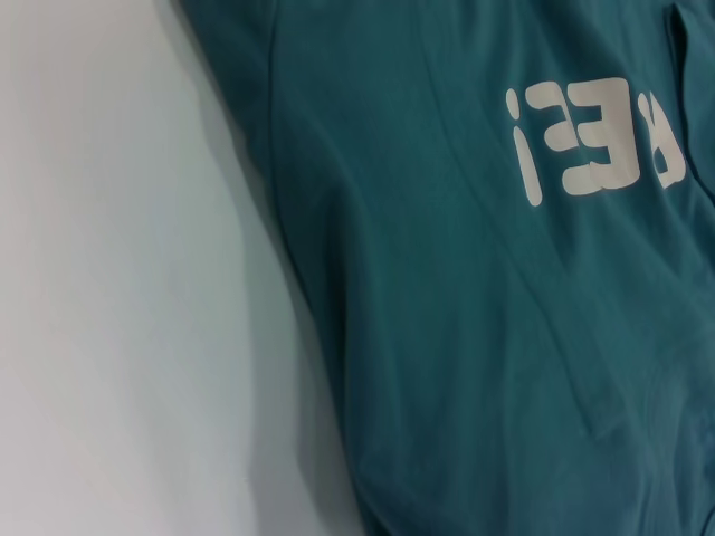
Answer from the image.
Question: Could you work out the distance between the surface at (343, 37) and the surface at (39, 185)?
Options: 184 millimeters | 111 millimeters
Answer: 111 millimeters

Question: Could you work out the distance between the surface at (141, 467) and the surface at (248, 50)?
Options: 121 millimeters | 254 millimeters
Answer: 121 millimeters

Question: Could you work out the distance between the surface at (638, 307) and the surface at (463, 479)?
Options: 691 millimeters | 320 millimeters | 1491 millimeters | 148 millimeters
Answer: 148 millimeters

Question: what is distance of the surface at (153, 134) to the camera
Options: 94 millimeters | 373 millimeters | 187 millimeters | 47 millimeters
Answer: 187 millimeters

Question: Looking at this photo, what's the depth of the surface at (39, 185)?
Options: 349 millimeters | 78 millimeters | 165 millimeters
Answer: 165 millimeters

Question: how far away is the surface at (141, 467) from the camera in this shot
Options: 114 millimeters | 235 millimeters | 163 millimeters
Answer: 163 millimeters

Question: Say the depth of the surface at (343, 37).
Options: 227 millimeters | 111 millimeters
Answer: 227 millimeters

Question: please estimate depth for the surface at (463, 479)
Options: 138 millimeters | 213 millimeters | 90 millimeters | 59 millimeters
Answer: 213 millimeters

